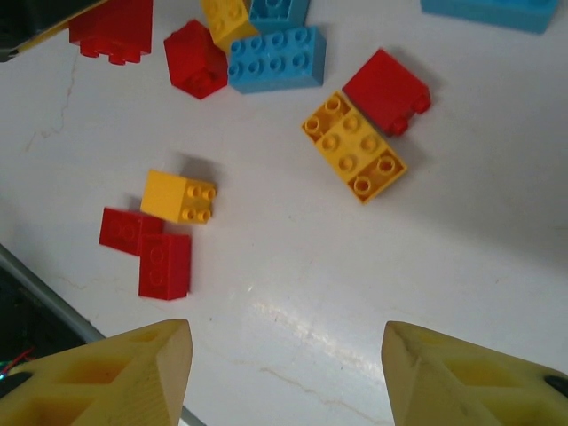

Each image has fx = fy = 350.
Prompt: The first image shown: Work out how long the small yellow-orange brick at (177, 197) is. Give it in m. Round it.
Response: 0.05

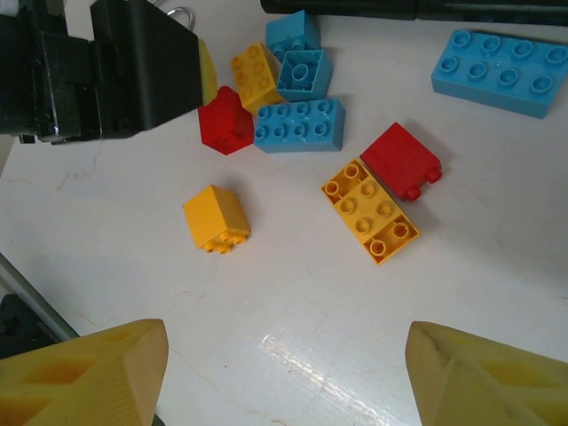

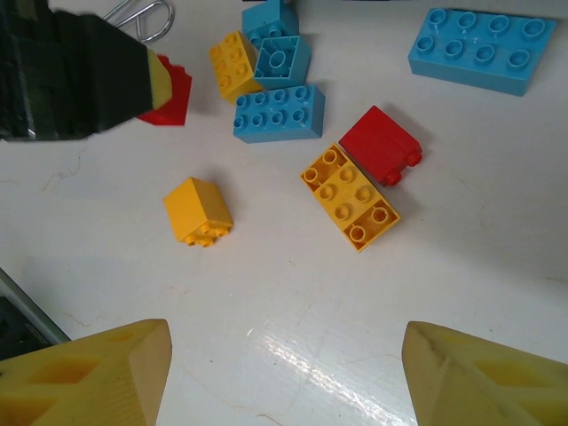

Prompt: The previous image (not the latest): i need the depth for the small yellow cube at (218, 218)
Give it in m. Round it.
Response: 0.25

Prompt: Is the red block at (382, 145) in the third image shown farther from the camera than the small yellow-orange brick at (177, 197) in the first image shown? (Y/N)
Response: N

